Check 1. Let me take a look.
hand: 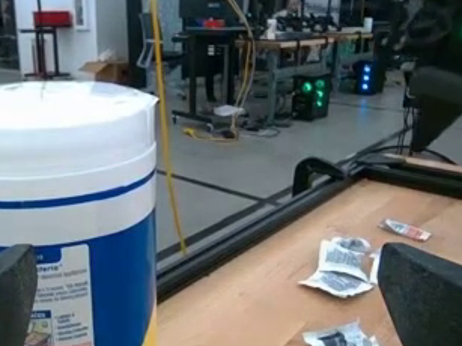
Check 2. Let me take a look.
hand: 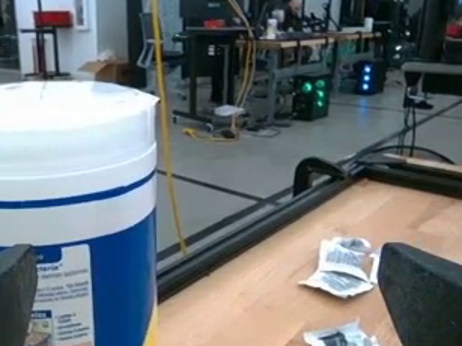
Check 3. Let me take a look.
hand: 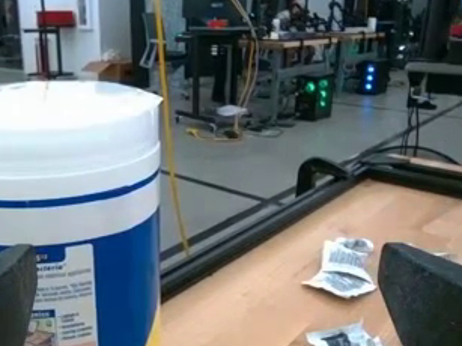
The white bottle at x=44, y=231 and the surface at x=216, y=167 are 10.9 ft apart.
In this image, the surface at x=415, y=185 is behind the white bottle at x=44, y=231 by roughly 1.9 ft.
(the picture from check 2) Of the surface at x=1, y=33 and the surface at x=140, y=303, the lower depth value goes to the surface at x=140, y=303.
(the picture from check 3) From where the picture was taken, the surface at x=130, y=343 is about 0.7 ft away.
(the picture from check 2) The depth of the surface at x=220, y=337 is 1.3 ft.
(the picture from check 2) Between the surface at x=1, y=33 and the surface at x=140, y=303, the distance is 8.9 ft.
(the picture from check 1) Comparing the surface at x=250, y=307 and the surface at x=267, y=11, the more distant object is the surface at x=267, y=11.
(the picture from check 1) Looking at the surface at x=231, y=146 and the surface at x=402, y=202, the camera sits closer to the surface at x=402, y=202.
